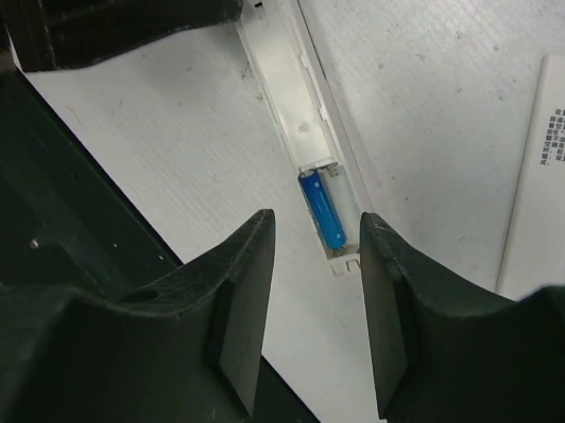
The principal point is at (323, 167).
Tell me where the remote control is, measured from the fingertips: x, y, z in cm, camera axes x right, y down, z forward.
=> [-1.2, -5.5, 5.9]
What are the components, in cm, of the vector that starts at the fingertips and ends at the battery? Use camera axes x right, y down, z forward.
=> [0.4, 0.4, 6.3]
